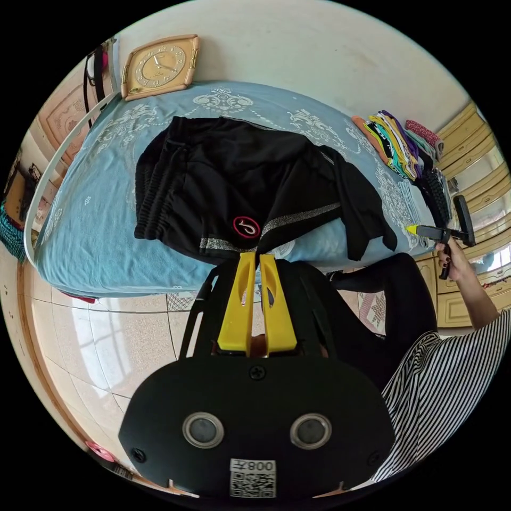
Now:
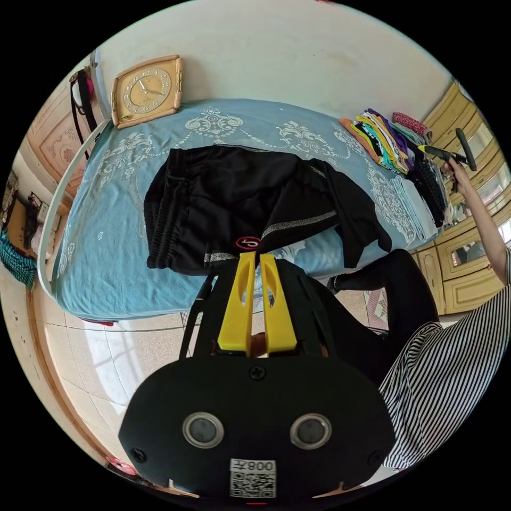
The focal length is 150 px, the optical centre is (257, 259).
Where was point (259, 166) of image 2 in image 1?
[265, 142]
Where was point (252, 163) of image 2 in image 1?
[258, 138]
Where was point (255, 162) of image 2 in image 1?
[262, 138]
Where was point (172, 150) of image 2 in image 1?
[175, 117]
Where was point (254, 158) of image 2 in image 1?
[261, 135]
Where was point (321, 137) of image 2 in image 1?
[333, 129]
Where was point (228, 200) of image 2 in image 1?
[228, 170]
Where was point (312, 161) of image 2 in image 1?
[322, 147]
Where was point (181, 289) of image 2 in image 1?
[161, 262]
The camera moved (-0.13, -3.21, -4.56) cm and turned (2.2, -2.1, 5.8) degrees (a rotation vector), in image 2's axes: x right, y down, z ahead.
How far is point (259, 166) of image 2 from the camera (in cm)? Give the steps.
In image 1: (265, 142)
Lens distortion: too large to triangulate
Depth: about 38.8 cm
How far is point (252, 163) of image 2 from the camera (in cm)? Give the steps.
In image 1: (258, 138)
Lens distortion: too large to triangulate
Depth: about 39.1 cm
